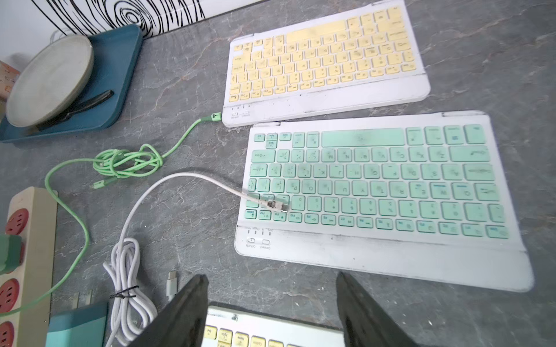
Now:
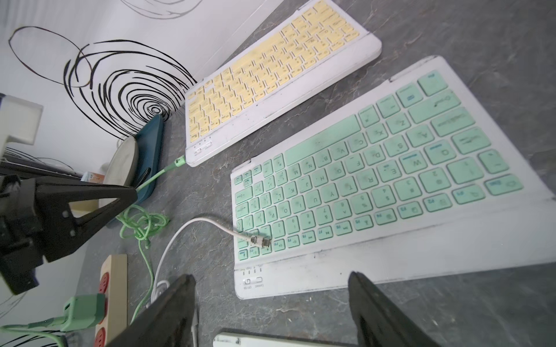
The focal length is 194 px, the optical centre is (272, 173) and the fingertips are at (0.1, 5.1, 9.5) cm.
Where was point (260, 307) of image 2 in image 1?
[264, 288]
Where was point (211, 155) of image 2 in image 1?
[246, 124]
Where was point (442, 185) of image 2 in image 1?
[457, 217]
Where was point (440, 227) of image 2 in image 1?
[446, 247]
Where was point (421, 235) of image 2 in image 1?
[430, 249]
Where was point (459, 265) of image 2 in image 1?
[452, 277]
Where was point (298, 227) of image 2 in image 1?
[321, 208]
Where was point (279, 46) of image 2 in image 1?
[339, 39]
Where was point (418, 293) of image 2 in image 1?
[421, 299]
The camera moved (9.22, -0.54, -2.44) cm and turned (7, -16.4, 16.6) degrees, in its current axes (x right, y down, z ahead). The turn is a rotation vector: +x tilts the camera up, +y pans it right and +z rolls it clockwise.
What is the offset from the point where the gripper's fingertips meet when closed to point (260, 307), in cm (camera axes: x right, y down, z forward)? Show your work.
Same point in image 1: (264, 288)
Lens distortion: small
With the camera's turn undone = (264, 288) rotated by (-7, 16.4, -16.6) degrees = (364, 319)
Disparity in x = 364 - 260 = 104 px
Pixels from centre = 364 - 272 = 92 px
Depth = (focal length · move right - pixels from centre · move ahead) / disparity = (194 · 9.22 - 92 · (-2.44)) / 104 = (1788.68 - (-224.48)) / 104 = 2013.16 / 104 = 19.4 cm
Right of the camera ≈ -1.2 cm
Down from the camera ≈ 12.6 cm
Offset = (right, down, depth) - fingertips = (-1.2, 12.6, 19.4) - (0.1, 5.1, 9.5) = (-1.3, 7.5, 9.9) cm
Between the fingers? no
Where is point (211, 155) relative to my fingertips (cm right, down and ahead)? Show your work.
Same point in image 1: (246, 124)
Lens distortion: small
With the camera's turn undone = (246, 124) rotated by (-7, 16.4, -16.6) degrees = (292, 150)
Disparity in x = 292 - 211 = 81 px
Pixels from centre = 292 - 272 = 20 px
Depth = (focal length · move right - pixels from centre · move ahead) / disparity = (194 · 9.22 - 20 · (-2.44)) / 81 = (1788.68 - (-48.8)) / 81 = 1837.48 / 81 = 22.7 cm
Right of the camera ≈ -7.1 cm
Down from the camera ≈ -1.9 cm
Offset = (right, down, depth) - fingertips = (-7.1, -1.9, 22.7) - (0.1, 5.1, 9.5) = (-7.2, -7.0, 13.2) cm
Between the fingers? no
